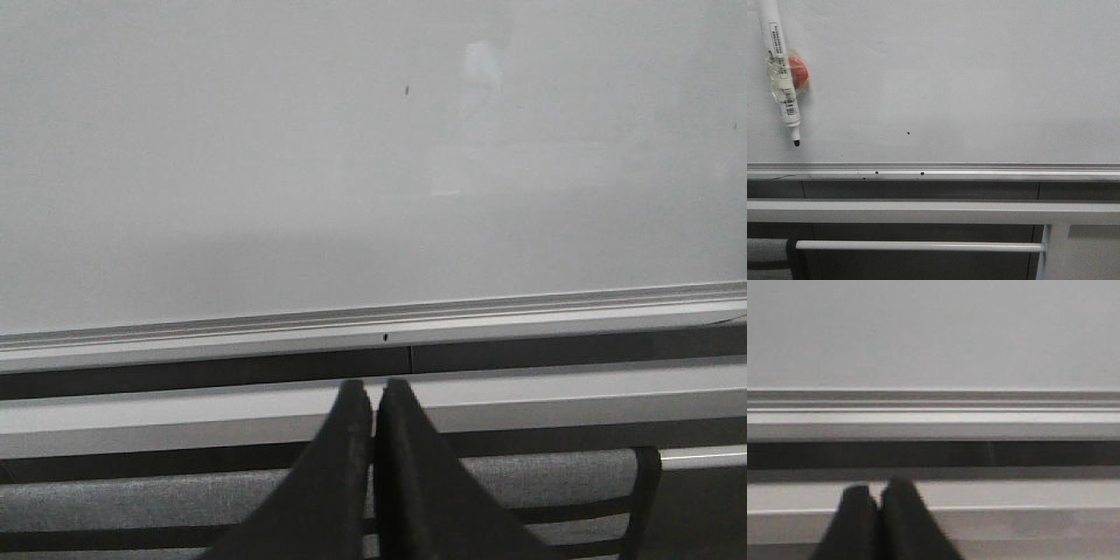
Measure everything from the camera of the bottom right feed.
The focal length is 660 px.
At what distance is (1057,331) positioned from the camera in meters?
0.245

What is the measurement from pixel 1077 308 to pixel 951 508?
0.087 meters

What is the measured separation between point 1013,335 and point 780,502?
109mm

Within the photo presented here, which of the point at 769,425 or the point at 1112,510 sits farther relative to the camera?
the point at 1112,510

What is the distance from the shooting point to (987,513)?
0.260 metres

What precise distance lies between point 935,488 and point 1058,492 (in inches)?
1.88

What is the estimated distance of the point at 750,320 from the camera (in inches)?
8.48

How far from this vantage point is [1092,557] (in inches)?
12.41

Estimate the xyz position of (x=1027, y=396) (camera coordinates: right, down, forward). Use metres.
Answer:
(0.034, -0.008, 0.242)

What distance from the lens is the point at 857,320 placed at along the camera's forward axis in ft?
0.732

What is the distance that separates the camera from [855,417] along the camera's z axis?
0.706 feet

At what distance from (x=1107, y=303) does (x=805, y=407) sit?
11.5 cm

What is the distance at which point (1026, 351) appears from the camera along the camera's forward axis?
9.69 inches

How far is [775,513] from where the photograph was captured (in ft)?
0.833

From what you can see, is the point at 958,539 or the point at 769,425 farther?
the point at 958,539

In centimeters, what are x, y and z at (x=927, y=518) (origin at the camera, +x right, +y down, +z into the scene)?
(-0.1, 1.4, 9.9)

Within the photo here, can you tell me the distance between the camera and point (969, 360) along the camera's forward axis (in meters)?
0.244

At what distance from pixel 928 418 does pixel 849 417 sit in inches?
1.05

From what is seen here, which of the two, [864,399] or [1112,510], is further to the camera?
[1112,510]

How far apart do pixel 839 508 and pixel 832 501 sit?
158 millimetres

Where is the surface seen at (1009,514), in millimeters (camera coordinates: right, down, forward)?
(29, 36, 262)
